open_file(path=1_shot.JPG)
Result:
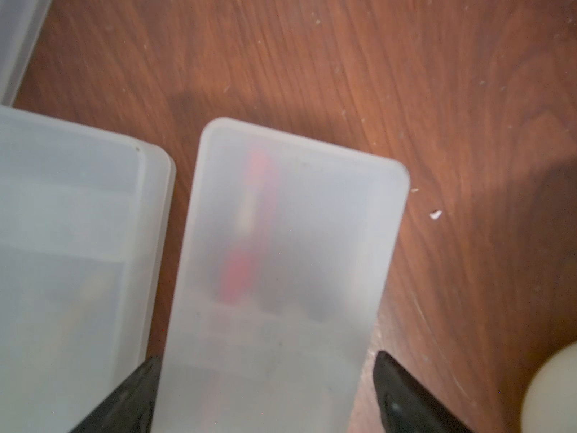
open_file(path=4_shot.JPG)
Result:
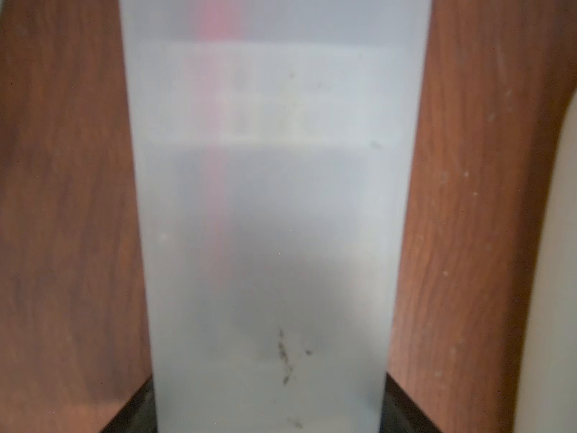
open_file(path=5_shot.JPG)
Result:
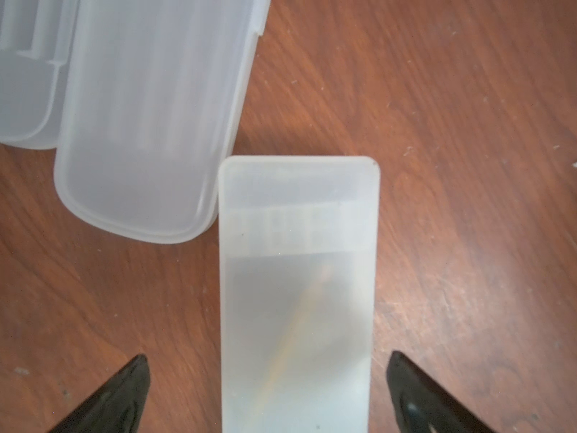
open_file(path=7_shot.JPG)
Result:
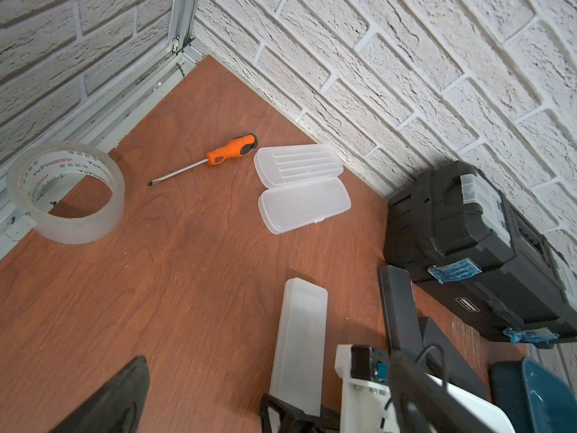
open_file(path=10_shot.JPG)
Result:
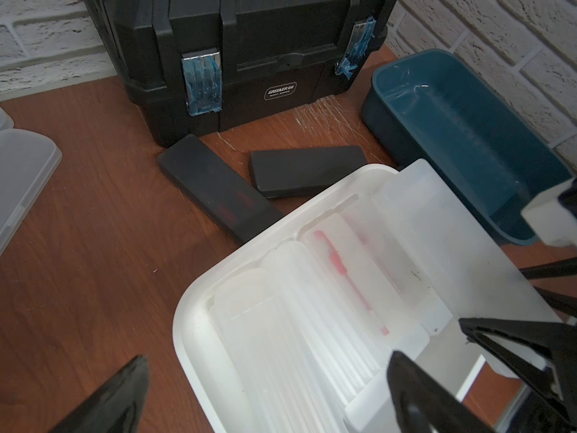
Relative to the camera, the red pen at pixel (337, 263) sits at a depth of 35.0 centimetres.
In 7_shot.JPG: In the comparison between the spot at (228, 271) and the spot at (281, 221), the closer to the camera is the spot at (228, 271).
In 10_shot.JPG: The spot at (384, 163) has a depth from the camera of 46.0 centimetres.
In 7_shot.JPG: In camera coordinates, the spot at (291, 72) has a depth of 51.9 centimetres.
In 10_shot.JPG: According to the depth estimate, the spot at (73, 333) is 24.9 centimetres from the camera.
